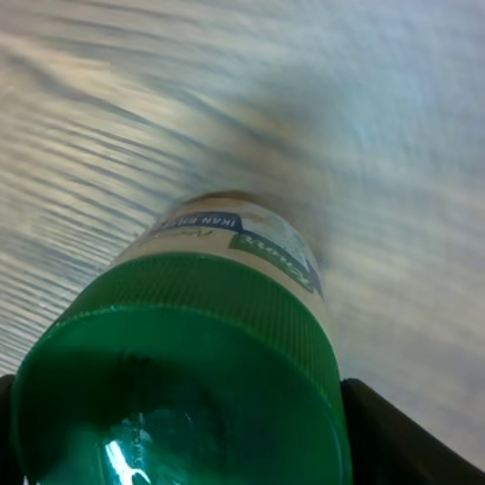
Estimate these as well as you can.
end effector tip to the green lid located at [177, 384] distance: 0.029 metres
